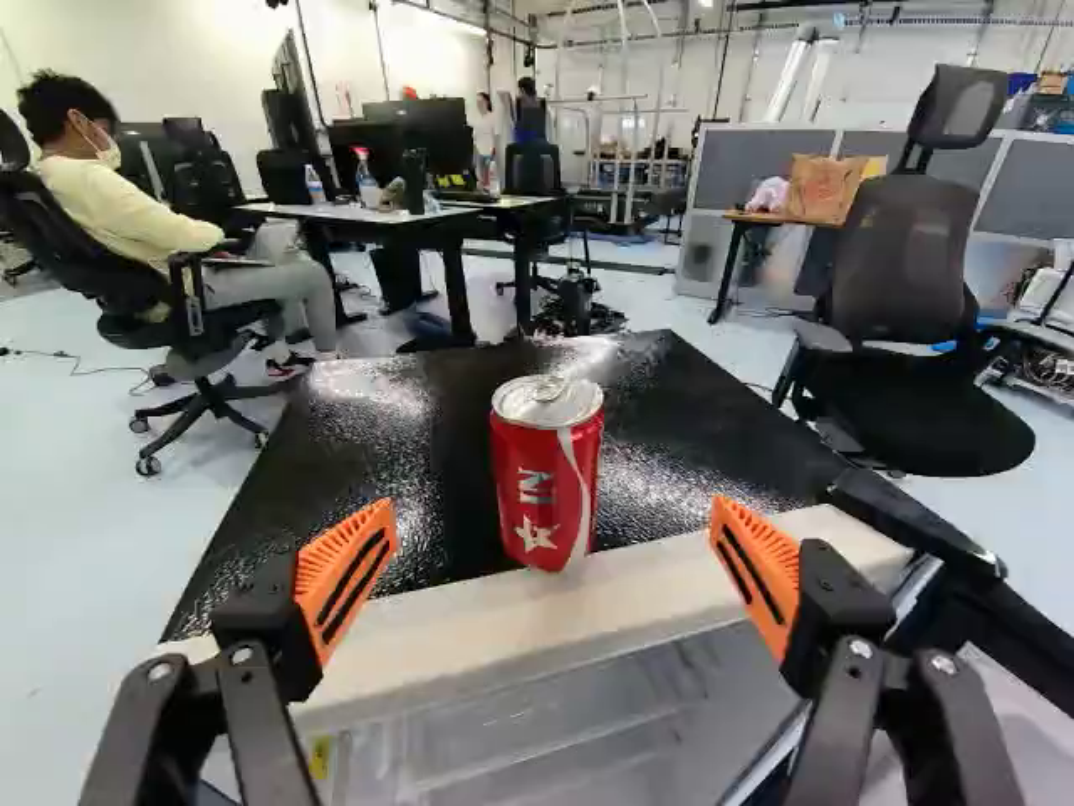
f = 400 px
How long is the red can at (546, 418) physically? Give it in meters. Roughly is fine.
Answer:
That's around 0.11 m.
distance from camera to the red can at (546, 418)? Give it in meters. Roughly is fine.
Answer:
I'd estimate 0.18 m.
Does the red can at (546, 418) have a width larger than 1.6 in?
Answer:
yep
